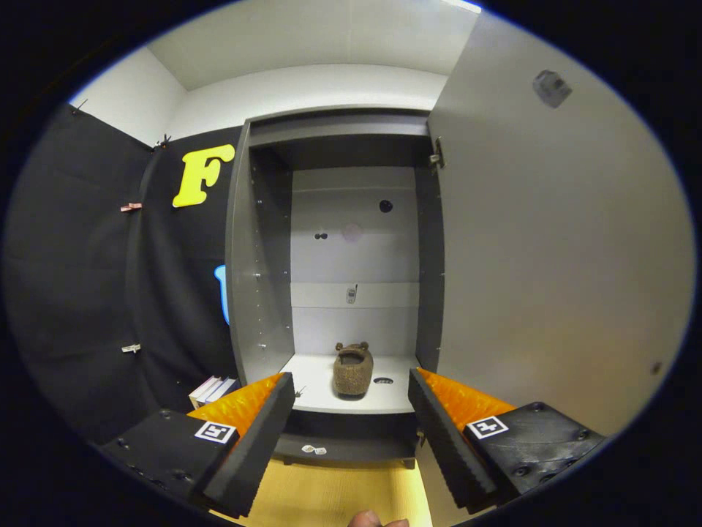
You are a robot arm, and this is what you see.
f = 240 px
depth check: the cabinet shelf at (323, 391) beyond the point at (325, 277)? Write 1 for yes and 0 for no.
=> 0
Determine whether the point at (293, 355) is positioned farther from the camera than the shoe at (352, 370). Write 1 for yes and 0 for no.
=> 1
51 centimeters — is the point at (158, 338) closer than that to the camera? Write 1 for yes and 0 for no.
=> 0
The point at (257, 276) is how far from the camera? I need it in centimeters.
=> 42.3 centimeters
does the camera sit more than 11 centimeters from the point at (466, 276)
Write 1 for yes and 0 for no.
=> 1
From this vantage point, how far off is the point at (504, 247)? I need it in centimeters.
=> 20.1 centimeters
